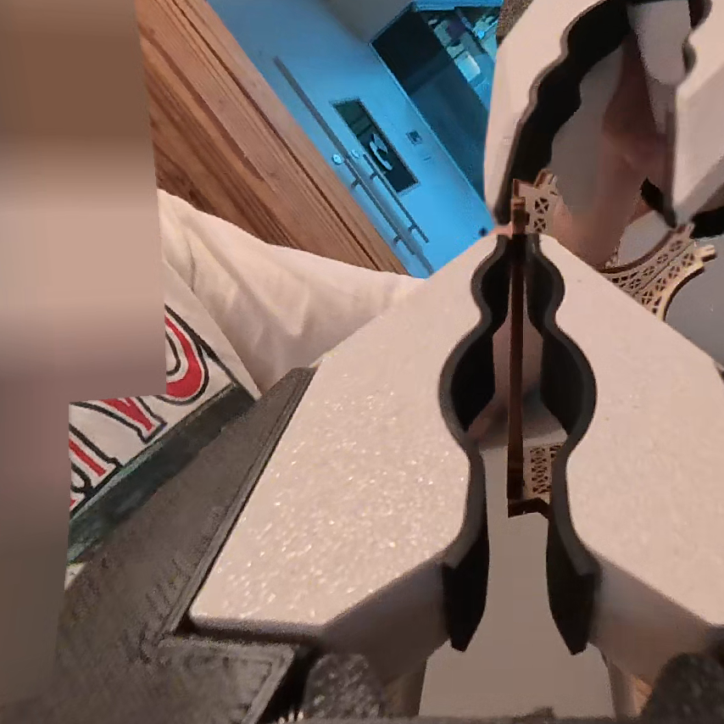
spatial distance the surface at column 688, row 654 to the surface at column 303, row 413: 53 millimeters
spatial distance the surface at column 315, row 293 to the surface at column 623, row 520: 400 millimeters
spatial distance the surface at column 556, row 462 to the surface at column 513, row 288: 59 millimeters
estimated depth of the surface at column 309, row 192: 1027 millimeters
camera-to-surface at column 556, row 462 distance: 80 millimeters
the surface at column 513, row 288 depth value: 132 millimeters
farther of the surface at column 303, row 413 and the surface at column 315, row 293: the surface at column 315, row 293
